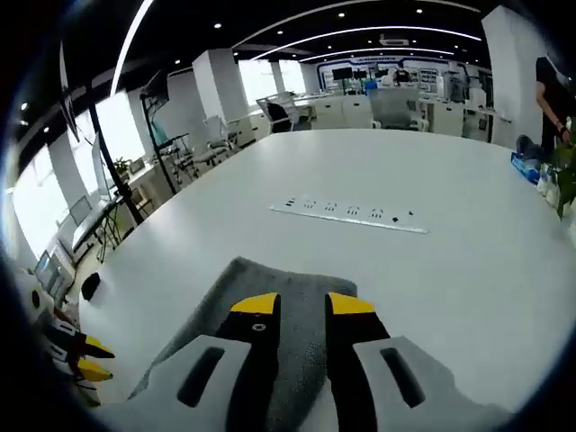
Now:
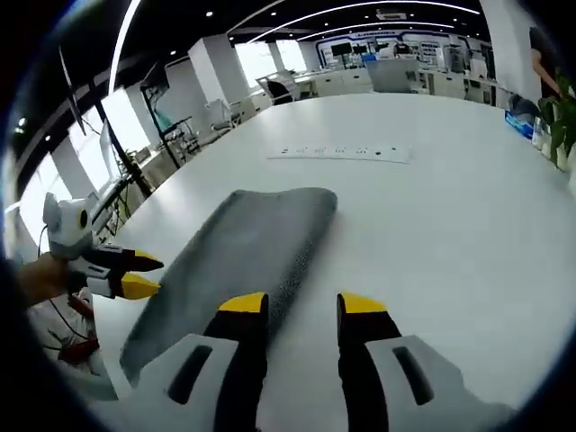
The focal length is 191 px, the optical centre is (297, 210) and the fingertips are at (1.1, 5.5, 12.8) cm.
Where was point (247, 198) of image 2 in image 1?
[252, 273]
